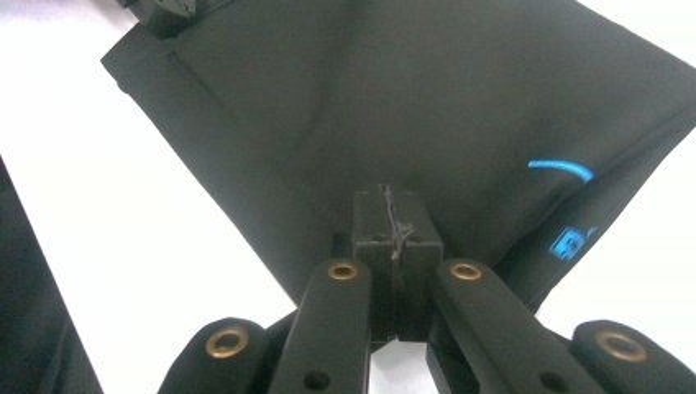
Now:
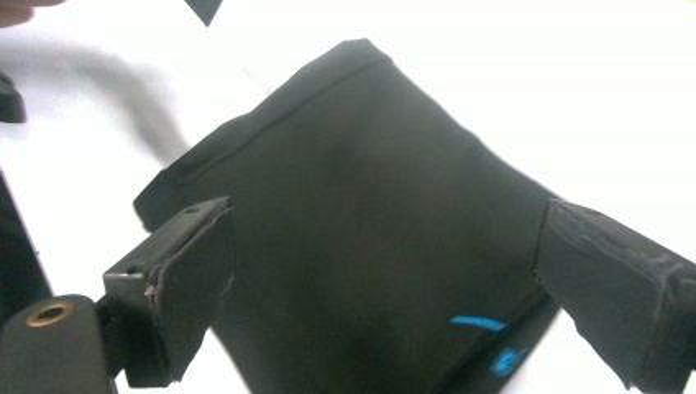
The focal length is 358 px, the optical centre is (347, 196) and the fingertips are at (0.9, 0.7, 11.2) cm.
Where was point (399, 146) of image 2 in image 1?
out of view
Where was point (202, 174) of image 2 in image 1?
[199, 22]
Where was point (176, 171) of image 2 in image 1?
[163, 21]
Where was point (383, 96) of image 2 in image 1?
out of view
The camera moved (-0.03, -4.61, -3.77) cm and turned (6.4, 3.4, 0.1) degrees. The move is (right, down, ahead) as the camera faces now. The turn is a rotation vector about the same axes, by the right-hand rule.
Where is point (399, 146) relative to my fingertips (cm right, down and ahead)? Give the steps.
Match in image 1: out of view, so can't triangulate
Estimated depth ~ 22.3 cm
Right of the camera = (x - centre x) * depth / focal length = (399 - 347) * 22.3 / 358 = 3.2 cm
Down from the camera = (y - centre y) * depth / focal length = (146 - 196) * 22.3 / 358 = -3.1 cm
Offset = (right, down, depth) - fingertips = (3.2, -3.1, 22.3) - (0.9, 0.7, 11.2) = (2.3, -3.8, 11.1) cm
Between the fingers? no
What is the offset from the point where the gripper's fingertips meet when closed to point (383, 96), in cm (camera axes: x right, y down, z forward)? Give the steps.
Match in image 1: out of view, so can't triangulate
Estimated depth ~ 24.1 cm
Right of the camera = (x - centre x) * depth / focal length = (383 - 347) * 24.1 / 358 = 2.4 cm
Down from the camera = (y - centre y) * depth / focal length = (96 - 196) * 24.1 / 358 = -6.7 cm
Offset = (right, down, depth) - fingertips = (2.4, -6.7, 24.1) - (0.9, 0.7, 11.2) = (1.5, -7.4, 12.9) cm
Between the fingers? no
